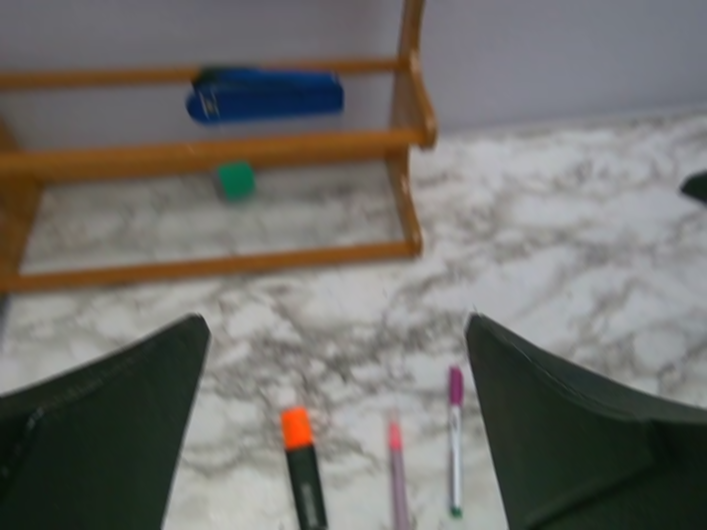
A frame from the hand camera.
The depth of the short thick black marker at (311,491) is 38.5 cm.
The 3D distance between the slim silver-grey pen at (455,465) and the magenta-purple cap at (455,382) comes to 8.0 cm.
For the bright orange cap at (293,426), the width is 2.6 cm.
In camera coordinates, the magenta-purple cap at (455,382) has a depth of 44.9 cm.
